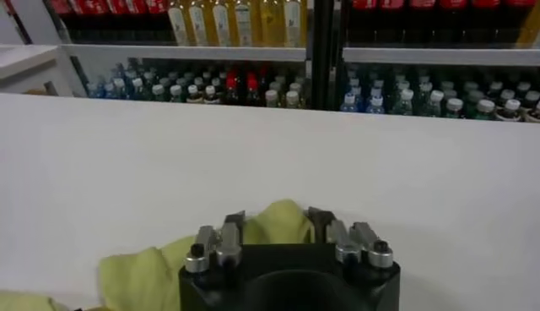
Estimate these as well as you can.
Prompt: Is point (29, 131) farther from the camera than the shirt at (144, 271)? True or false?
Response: true

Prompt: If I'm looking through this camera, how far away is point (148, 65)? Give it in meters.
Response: about 1.128 m

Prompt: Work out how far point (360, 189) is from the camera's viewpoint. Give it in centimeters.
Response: about 25.6 cm

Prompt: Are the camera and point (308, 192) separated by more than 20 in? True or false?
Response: false

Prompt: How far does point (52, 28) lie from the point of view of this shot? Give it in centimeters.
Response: about 97.8 cm

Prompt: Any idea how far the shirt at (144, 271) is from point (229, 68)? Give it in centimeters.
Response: about 94.0 cm

